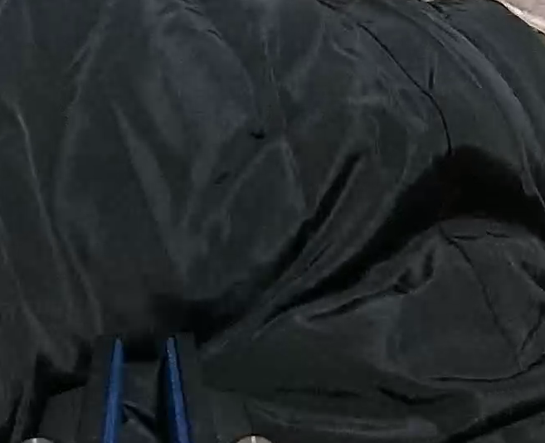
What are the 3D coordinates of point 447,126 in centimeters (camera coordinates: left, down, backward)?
(-5.8, -2.9, -15.6)

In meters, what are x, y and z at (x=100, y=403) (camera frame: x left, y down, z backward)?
(0.031, 0.035, -0.088)

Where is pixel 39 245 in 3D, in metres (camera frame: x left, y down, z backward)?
(0.050, 0.005, -0.103)

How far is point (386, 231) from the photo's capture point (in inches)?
5.33

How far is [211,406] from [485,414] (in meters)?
0.08

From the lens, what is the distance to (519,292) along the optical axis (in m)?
0.15

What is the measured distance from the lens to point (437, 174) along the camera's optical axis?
0.15m

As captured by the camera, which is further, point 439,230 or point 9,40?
point 439,230

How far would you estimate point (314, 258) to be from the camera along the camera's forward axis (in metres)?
0.12

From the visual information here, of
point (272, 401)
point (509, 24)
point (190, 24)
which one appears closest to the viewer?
point (272, 401)

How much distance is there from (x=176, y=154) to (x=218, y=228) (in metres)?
0.02

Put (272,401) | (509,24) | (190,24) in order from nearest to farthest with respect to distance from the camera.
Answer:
(272,401), (190,24), (509,24)

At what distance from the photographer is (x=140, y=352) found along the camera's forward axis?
108 mm

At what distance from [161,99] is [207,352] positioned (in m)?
0.06

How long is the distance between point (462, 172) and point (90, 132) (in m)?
0.11

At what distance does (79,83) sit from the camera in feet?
0.39

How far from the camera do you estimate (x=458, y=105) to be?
16.5 cm

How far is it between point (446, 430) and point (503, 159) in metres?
0.09

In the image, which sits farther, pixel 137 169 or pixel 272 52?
pixel 272 52

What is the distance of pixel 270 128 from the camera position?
0.13 meters

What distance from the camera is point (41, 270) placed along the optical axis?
10.1 centimetres

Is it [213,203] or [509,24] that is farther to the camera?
[509,24]

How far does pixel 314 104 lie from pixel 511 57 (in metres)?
0.15
